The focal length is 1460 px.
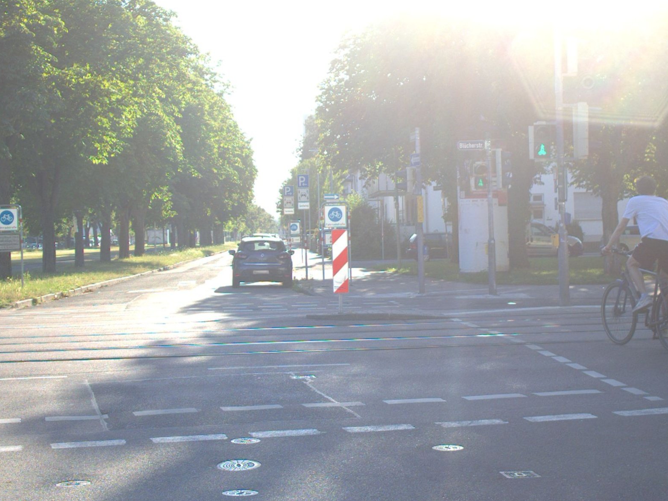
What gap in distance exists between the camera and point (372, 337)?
18721 mm

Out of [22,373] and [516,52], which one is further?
[516,52]

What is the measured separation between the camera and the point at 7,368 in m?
15.6

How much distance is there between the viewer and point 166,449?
397 inches

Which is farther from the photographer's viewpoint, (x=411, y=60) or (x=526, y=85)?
(x=411, y=60)

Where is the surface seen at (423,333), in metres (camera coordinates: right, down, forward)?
(1.17, 1.08, 19.16)

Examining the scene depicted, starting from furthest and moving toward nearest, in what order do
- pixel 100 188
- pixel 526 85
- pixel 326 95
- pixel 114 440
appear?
1. pixel 100 188
2. pixel 326 95
3. pixel 526 85
4. pixel 114 440

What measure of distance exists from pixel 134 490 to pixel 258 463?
1.07 metres

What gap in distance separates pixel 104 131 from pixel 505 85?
22.2 meters

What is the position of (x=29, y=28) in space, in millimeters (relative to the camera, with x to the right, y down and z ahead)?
(-7581, -5486, 36346)

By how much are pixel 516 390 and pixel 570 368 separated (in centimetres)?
174

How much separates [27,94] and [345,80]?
2071 centimetres

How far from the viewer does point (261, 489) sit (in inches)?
341

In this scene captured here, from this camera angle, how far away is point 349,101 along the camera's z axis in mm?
45670

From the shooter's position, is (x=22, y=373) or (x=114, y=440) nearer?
(x=114, y=440)

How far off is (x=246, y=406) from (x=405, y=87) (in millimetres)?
31807

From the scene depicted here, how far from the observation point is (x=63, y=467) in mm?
9462

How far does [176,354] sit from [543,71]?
72.1 ft

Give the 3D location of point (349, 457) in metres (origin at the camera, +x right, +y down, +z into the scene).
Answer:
(0.10, 1.37, 9.81)

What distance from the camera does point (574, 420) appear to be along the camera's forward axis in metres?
11.1

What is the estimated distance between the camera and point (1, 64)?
34990 mm

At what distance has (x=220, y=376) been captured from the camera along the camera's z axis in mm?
14442

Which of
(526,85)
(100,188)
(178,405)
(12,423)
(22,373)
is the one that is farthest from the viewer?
(100,188)
